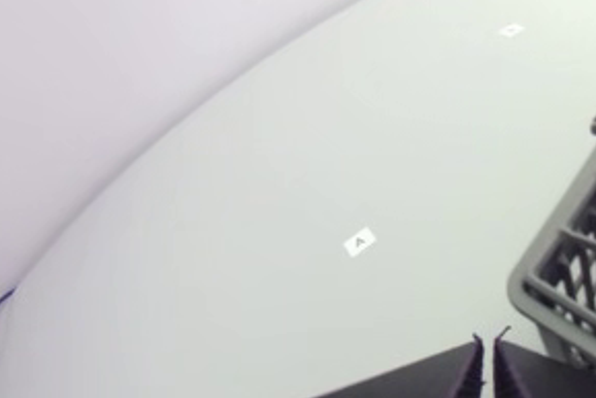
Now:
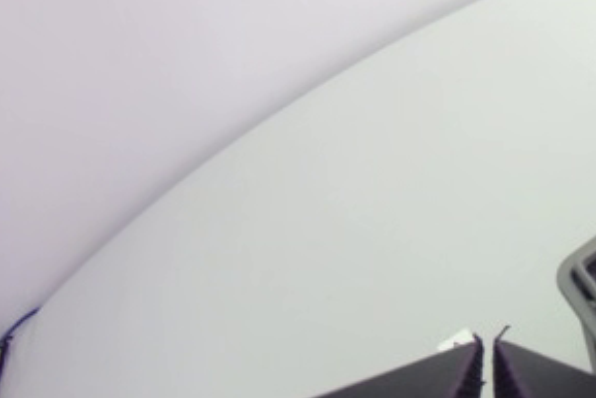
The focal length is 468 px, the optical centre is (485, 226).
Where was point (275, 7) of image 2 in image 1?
out of view
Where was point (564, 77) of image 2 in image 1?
[467, 33]
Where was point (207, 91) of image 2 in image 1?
[163, 74]
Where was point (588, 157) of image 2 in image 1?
[480, 92]
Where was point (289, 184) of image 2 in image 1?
[234, 144]
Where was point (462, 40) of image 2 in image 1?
[386, 12]
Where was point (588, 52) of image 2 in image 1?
[491, 11]
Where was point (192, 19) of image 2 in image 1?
[149, 10]
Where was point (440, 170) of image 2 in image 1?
[357, 115]
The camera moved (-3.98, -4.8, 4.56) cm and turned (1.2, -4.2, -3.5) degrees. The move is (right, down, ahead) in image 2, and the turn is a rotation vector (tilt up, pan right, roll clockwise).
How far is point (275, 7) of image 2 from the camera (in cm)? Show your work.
Match in image 1: out of view, so can't triangulate
Depth by eye ≈ 41.6 cm
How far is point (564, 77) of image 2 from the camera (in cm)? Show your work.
Match in image 1: (467, 33)
Lens distortion: too large to triangulate
Depth by eye ≈ 36.0 cm
